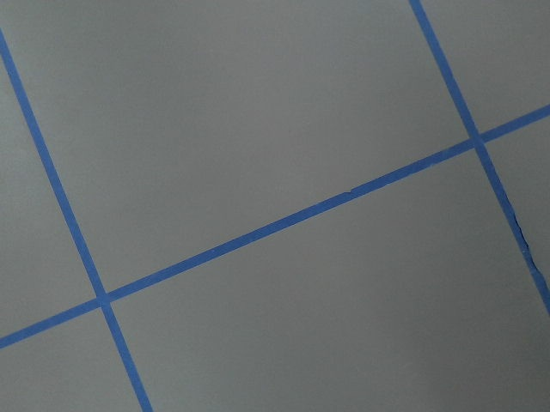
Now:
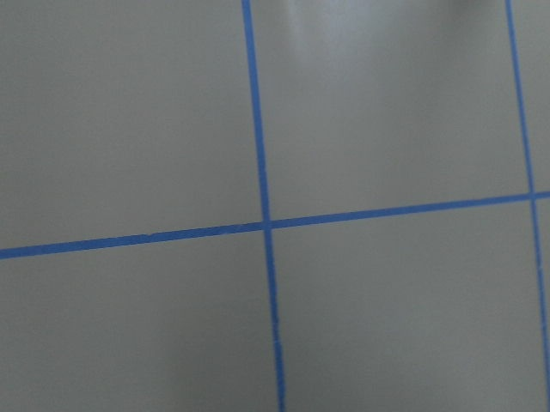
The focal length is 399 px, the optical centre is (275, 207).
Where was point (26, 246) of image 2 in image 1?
[237, 238]
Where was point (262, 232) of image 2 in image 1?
[474, 150]
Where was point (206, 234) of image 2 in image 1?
[411, 172]
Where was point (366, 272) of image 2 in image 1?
out of view
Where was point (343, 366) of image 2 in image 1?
out of view
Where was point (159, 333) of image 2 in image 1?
[395, 292]
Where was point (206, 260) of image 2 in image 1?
[420, 200]
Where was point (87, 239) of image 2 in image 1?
[290, 214]
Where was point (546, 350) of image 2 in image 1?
out of view
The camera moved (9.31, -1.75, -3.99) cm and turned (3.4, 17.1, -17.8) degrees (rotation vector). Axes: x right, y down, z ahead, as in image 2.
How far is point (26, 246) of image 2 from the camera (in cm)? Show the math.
Same point in image 1: (237, 238)
Lens distortion: small
With the camera's turn undone = (237, 238) rotated by (-3.4, -17.1, 17.8) degrees = (98, 231)
Disparity in x = 98 − 26 = 72 px
Pixels from centre = 98 − 275 = -177 px
Depth = (focal length × move right − pixels from centre × move ahead) ÷ disparity = (399 × 9.31 − (-177) × (-3.99)) ÷ 72 = (3714.69 − 706.23) ÷ 72 = 3008.46 ÷ 72 = 41.8 cm
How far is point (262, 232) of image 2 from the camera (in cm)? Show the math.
Same point in image 1: (474, 150)
Lens distortion: small
With the camera's turn undone = (474, 150) rotated by (-3.4, -17.1, 17.8) degrees = (346, 218)
Disparity in x = 346 − 262 = 84 px
Pixels from centre = 346 − 275 = 71 px
Depth = (focal length × move right − pixels from centre × move ahead) ÷ disparity = (399 × 9.31 − 71 × (-3.99)) ÷ 84 = (3714.69 − (-283.29)) ÷ 84 = 3997.98 ÷ 84 = 47.6 cm
